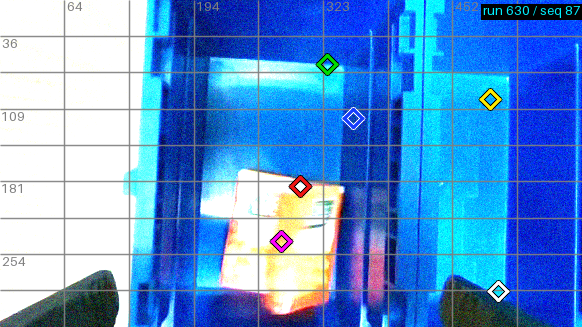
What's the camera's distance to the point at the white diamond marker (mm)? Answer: 203 millimetres.
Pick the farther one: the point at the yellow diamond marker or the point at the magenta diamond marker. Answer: The point at the yellow diamond marker.
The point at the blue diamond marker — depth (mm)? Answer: 181 millimetres.
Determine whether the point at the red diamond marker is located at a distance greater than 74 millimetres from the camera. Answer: Yes.
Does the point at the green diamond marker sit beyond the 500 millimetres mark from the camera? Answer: No.
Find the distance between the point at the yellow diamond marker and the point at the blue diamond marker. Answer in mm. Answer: 93 millimetres.
